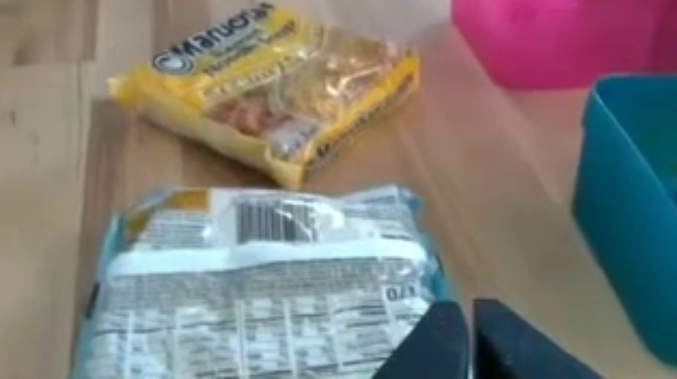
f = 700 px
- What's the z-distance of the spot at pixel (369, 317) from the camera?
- Approximately 24.8 centimetres.
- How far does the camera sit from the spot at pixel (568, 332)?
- Approximately 28.3 centimetres.
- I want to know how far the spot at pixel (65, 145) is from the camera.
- Approximately 35.9 centimetres.
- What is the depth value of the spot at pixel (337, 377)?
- Approximately 23.2 centimetres.
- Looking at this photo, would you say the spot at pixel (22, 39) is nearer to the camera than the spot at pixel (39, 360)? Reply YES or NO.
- NO.
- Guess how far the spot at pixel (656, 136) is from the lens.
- Approximately 33.8 centimetres.
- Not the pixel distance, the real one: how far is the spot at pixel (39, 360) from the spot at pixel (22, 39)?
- Approximately 24.0 centimetres.
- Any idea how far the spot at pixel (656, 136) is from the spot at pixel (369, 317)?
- Approximately 18.8 centimetres.
